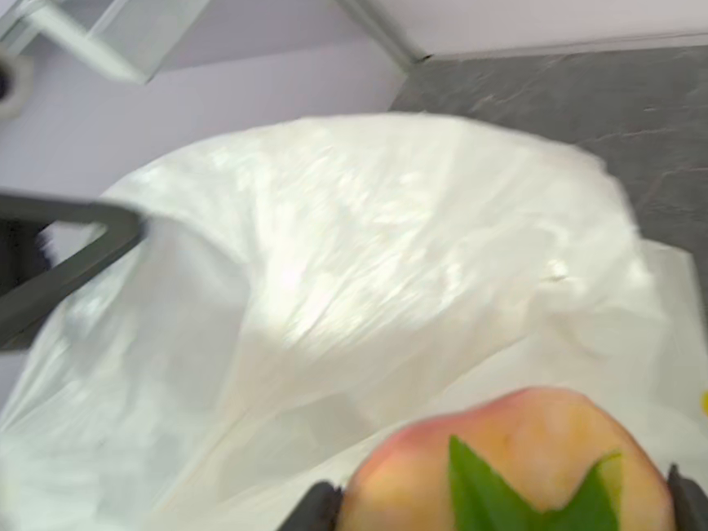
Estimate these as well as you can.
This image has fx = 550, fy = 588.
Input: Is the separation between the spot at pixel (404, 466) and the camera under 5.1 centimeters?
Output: No
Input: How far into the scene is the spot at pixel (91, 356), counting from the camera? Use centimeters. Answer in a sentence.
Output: The estimated depth of the spot at pixel (91, 356) from the camera is 29.4 centimeters.
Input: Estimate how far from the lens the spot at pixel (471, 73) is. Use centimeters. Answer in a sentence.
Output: The range from the camera to the spot at pixel (471, 73) is 70.1 centimeters.
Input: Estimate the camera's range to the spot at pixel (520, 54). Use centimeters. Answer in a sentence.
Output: The depth of the spot at pixel (520, 54) is 64.1 centimeters.
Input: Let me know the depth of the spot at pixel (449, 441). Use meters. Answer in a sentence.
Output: In camera coordinates, the spot at pixel (449, 441) has a depth of 0.086 meters.
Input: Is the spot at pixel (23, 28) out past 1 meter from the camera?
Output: No
